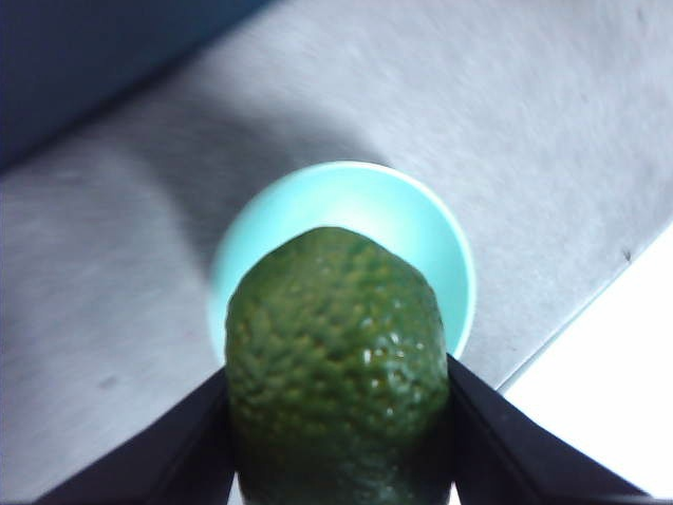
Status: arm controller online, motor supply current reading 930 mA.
Input: Find the real distance, not the image one, between the avocado located at (338, 368) and the teal bowl located at (347, 206). Round it.
Output: 18 cm
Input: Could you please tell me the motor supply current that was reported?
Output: 930 mA
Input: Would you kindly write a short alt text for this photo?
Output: A gripper holds a dark green avocado above a light teal bowl on a grey surface.
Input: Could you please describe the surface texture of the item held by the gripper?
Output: Bumpy and slightly shiny
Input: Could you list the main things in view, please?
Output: An avocado, a teal bowl, black gripper fingers and a grey surface
